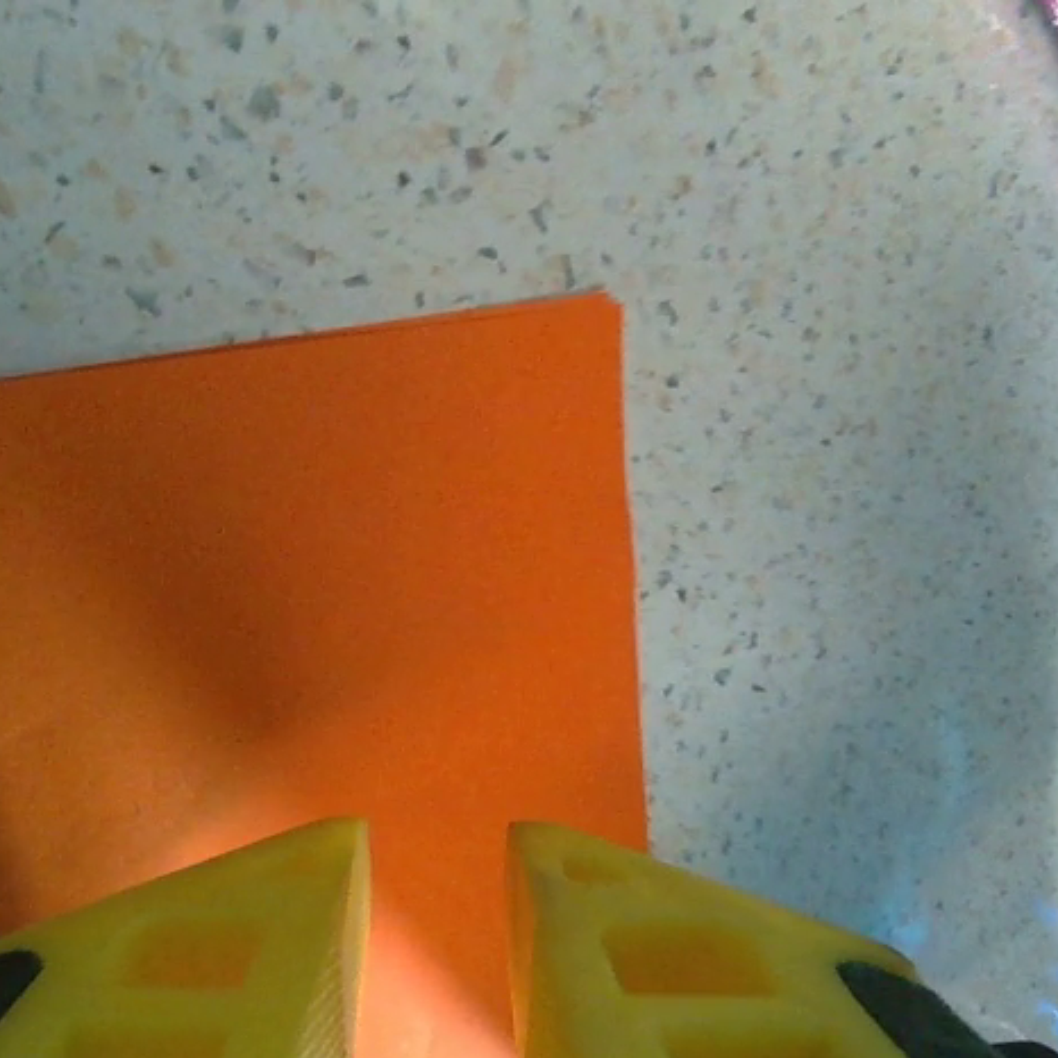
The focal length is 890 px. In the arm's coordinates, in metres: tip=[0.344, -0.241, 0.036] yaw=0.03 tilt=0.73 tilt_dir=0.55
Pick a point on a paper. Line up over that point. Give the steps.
Paper: pixel (269, 571)
Going straight down, the gripper lands at: (324, 794)
Error right in the picture ≈ -0.007 m
Error up in the picture ≈ 0.029 m
Picture right, in the arm's axes = (cos(yaw), sin(yaw)) = (cos(0.03), sin(0.03)) = (1.000, 0.030)
Picture up, in the arm's axes = (-sin(yaw), cos(yaw)) = (-0.030, 1.000)
Move = error right × picture right + error up × picture up = -0.007 × (1.000, 0.030) + 0.029 × (-0.030, 1.000) = (-0.008, 0.029) m
New position = tip + move = (0.344, -0.241) + (-0.008, 0.029) = (0.336, -0.212) m
Distance to move = √((-0.008)² + 0.029²) = 0.030 m
Lined up already (within 0.02 m)? 0.030 ≥ 0.02, so no
